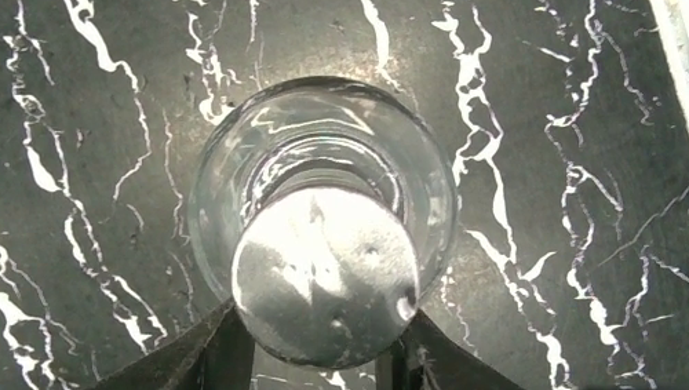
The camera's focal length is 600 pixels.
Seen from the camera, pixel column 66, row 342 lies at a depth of 33.5 cm.
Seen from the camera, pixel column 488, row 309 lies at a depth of 34.3 cm.
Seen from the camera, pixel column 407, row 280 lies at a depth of 10.1 cm.
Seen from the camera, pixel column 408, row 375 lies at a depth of 9.3 cm.
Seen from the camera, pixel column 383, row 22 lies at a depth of 32.8 cm.
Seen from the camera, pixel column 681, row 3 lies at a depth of 34.0 cm.
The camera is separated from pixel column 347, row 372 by 34.2 cm.
